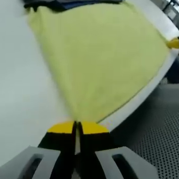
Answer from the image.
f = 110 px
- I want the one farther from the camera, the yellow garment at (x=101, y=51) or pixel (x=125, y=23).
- pixel (x=125, y=23)
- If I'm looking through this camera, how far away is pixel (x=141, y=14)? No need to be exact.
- 28 centimeters
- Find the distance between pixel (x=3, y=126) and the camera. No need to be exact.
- 10 centimeters
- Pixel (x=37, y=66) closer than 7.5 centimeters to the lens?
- no
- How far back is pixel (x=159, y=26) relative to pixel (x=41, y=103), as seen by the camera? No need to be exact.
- 18 centimeters
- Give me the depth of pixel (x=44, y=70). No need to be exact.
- 13 centimeters
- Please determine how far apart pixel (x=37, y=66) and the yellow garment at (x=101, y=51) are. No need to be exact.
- 10 centimeters
